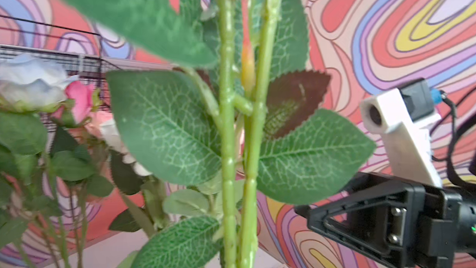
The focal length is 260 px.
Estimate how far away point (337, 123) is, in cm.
8.4
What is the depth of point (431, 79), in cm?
55.7
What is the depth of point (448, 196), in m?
0.197
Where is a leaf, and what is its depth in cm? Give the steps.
Pixel: (322, 165)
Edge pixels: (259, 190), (361, 132)
Size in pixels = sqrt((361 - 259)^2 + (190 - 132)^2) = 117 px
Actual size ≈ 3.7 cm
Distance from the camera = focal length * actual size / size in pixels = 260 * 3.7 / 117 = 8.2 cm
